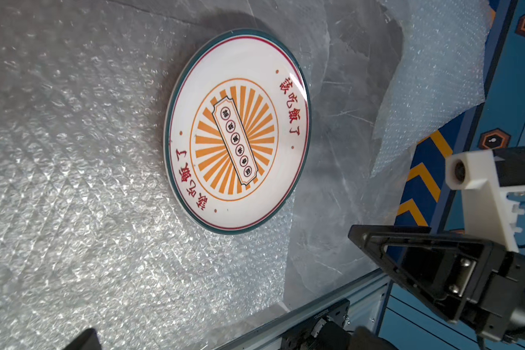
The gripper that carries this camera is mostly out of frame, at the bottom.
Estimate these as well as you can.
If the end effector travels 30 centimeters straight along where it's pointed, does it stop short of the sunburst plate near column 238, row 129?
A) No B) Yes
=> A
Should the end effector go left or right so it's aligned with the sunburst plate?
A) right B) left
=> A
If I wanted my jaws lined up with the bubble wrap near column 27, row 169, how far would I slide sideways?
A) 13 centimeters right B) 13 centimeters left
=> B
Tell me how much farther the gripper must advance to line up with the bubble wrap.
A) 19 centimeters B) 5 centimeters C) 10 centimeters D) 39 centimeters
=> C
